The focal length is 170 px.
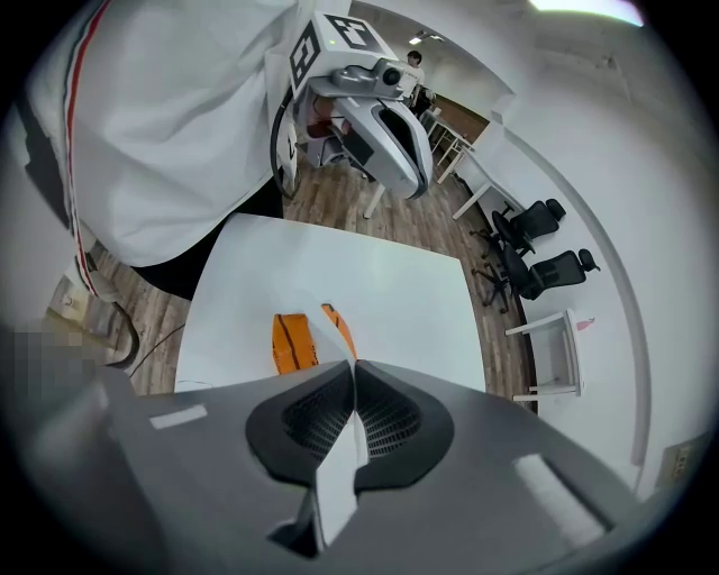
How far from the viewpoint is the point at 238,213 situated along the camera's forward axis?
0.309 m

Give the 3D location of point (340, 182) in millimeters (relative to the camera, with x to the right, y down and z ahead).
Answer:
(-192, -1092, 1690)

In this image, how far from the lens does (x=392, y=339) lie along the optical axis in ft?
0.990

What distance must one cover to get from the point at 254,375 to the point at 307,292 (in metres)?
0.159

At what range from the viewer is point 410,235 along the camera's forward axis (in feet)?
5.255

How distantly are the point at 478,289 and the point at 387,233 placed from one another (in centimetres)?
111.8

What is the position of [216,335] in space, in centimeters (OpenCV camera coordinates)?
(-22.3, 8.2, 21.4)

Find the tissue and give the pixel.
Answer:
[327, 336]

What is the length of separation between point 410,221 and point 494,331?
4.673 feet

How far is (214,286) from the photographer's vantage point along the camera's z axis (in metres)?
0.240

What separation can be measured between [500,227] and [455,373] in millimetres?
2049

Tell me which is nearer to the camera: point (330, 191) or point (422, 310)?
point (422, 310)

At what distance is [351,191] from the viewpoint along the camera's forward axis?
5.445 feet

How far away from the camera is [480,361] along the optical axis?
0.341 meters

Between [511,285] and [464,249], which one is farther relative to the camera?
[464,249]

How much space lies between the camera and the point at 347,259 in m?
0.343

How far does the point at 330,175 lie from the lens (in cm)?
170.2
